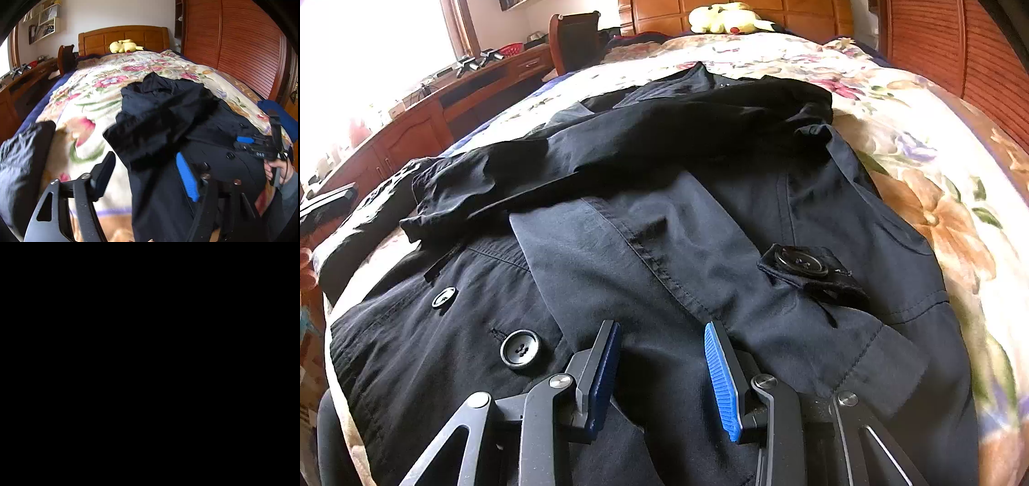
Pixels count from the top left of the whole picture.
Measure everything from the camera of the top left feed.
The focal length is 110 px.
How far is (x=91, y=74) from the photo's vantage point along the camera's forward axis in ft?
2.467

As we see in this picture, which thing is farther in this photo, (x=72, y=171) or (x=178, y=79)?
(x=178, y=79)

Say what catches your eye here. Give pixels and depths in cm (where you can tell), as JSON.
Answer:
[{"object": "crumpled dark garment", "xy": [20, 167]}, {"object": "floral bedspread", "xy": [89, 104], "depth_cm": 41.3}, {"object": "yellow plush toy", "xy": [125, 46], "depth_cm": 121.5}, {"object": "dark coat", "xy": [167, 115], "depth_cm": 27.1}]

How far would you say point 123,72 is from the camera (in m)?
0.739

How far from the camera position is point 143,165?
0.201 meters

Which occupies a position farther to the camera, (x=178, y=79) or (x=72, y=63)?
(x=72, y=63)

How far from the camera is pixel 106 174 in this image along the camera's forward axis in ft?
0.276

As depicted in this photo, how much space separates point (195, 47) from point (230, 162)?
1445 mm

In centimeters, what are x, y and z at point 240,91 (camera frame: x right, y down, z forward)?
(57.0, -20.3, 49.2)

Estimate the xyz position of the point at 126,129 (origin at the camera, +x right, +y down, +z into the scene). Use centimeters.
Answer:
(-3.5, 0.6, 21.3)

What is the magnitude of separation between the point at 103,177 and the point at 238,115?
18.17 inches

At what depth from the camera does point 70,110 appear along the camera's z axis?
0.387 metres

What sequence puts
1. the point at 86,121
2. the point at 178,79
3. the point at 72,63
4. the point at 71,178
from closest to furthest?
the point at 71,178
the point at 86,121
the point at 178,79
the point at 72,63

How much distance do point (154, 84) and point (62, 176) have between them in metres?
0.476

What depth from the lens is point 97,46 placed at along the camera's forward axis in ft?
4.029

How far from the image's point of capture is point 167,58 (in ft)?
3.703

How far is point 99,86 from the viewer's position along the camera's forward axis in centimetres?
55.8

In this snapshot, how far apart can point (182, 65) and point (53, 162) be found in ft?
3.531
